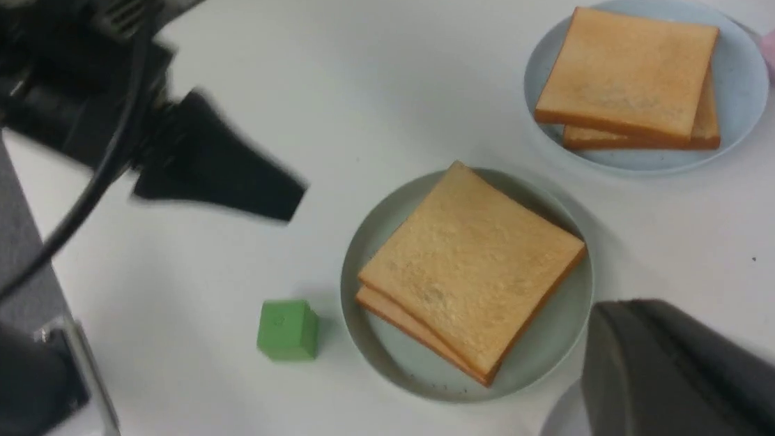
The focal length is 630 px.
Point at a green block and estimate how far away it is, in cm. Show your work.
Location: (288, 321)
Opposite edges: (287, 300), (287, 360)
Span in the image = 360 − 300 = 60 px
True span ≈ 4.4 cm
Depth = focal length × true span ÷ span in the image = 630 × 4.4 ÷ 60 = 46.2 cm
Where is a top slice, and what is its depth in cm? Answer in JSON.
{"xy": [626, 81], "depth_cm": 50.3}
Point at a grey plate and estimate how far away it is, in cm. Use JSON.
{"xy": [399, 358], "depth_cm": 46.4}
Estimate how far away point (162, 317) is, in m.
0.53
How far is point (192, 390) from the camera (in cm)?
49.3
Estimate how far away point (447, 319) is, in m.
0.43
